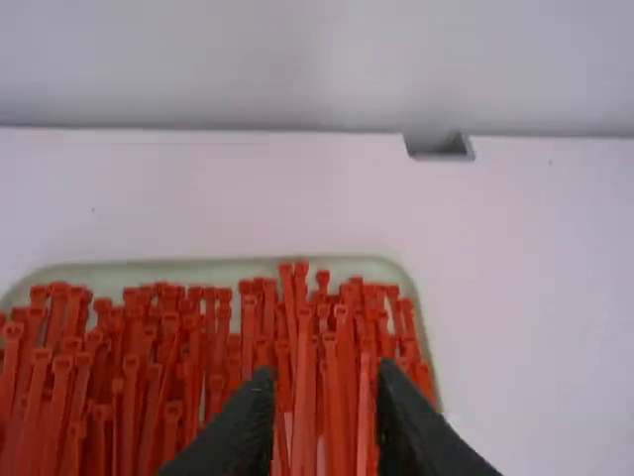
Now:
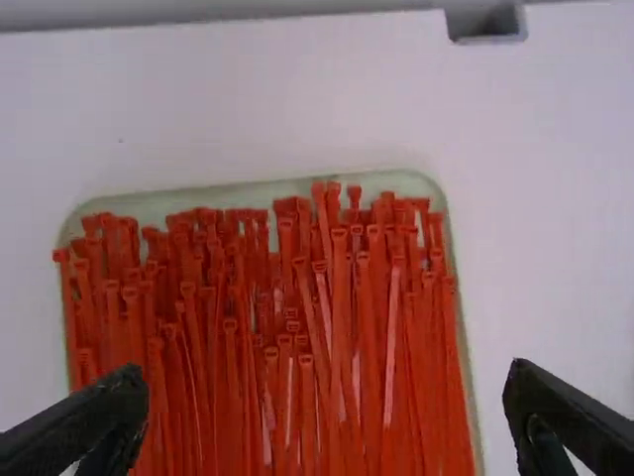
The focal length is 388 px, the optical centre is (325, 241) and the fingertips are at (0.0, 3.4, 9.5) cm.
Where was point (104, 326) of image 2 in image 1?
[19, 408]
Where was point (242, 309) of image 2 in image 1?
[190, 392]
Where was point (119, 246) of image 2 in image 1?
[64, 316]
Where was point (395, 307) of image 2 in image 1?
[365, 395]
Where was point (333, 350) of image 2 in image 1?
[293, 446]
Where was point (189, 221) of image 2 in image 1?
[148, 295]
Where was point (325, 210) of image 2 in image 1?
[291, 291]
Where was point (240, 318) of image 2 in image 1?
[186, 403]
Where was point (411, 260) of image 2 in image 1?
[382, 345]
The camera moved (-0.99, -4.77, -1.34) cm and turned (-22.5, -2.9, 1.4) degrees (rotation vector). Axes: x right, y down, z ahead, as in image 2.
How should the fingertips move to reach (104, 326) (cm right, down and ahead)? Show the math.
In image 1: (19, 408)
Lens distortion: small
Corrected for the turn = (19, 408) rotated by (22.5, 2.9, -1.4) degrees = (75, 250)
Disparity in y = 250 − 326 = -76 px
Pixels from centre = 250 − 241 = 9 px
Depth = (focal length × move down − pixels from centre × move ahead) / disparity = (388 × (-4.77) − 9 × (-1.34)) / (-76) = (-1850.76 − (-12.06)) / (-76) = -1838.7 / (-76) = 24.2 cm
Right of the camera ≈ -13.9 cm
Down from the camera ≈ 5.4 cm
Offset = (right, down, depth) − fingertips = (-13.9, 5.4, 24.2) − (0.0, 3.4, 9.5) = (-13.9, 2.0, 14.7) cm
Is that point where the fingertips would close? no
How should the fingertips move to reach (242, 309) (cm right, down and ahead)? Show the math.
In image 1: (190, 392)
Lens distortion: small
Corrected for the turn = (190, 392) rotated by (22.5, 2.9, -1.4) degrees = (222, 234)
Disparity in y = 234 − 309 = -75 px
Pixels from centre = 234 − 241 = -7 px
Depth = (focal length × move down − pixels from centre × move ahead) / disparity = (388 × (-4.77) − (-7) × (-1.34)) / (-75) = (-1850.76 − 9.38) / (-75) = -1860.14 / (-75) = 24.8 cm
Right of the camera = (x − centre x) × depth / focal length = (242 − 325) × 24.8 / 388 = -5.3 cm
Down from the camera = (y − centre y) × depth / focal length = (309 − 241) × 24.8 / 388 = 4.3 cm
Offset = (right, down, depth) − fingertips = (-5.3, 4.3, 24.8) − (0.0, 3.4, 9.5) = (-5.3, 0.9, 15.3) cm
Is that point where the fingertips would close? no
